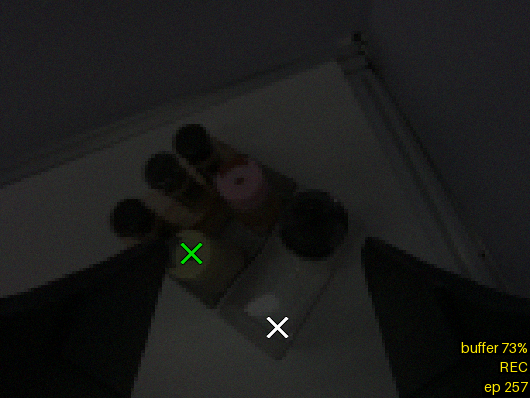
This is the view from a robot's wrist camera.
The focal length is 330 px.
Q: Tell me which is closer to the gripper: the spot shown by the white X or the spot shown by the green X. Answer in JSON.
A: {"value": "spot shown by the green X"}
